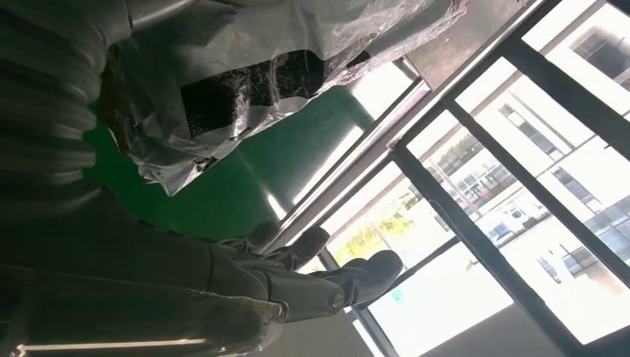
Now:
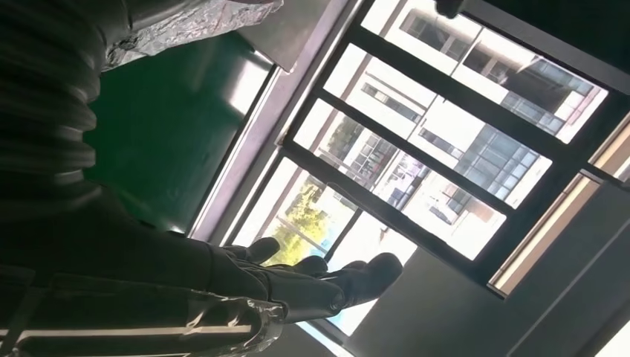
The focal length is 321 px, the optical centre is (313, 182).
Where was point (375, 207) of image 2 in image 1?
[470, 235]
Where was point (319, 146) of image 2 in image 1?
[430, 158]
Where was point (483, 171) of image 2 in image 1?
[626, 236]
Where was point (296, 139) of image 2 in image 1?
[409, 146]
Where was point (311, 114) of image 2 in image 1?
[433, 124]
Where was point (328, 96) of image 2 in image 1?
[457, 109]
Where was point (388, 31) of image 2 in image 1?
[553, 49]
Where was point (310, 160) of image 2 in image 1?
[416, 169]
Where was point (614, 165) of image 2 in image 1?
out of view
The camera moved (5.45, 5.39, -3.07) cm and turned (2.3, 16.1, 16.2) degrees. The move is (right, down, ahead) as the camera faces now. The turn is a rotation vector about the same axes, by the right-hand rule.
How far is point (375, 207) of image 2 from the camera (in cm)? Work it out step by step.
Same point in image 1: (470, 235)
Lens distortion: small
Without the rotation = (470, 235) rotated by (-2.3, -16.1, -16.2) degrees = (380, 213)
Parallax in y = 213 - 207 = 6 px, too small to triangulate
Depth by eye ≈ 252.8 cm
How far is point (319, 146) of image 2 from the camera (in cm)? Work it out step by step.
Same point in image 1: (430, 158)
Lens distortion: small
Without the rotation = (430, 158) rotated by (-2.3, -16.1, -16.2) degrees = (327, 154)
Parallax in x = 327 - 319 = 8 px, too small to triangulate
Depth by eye ≈ 267.6 cm
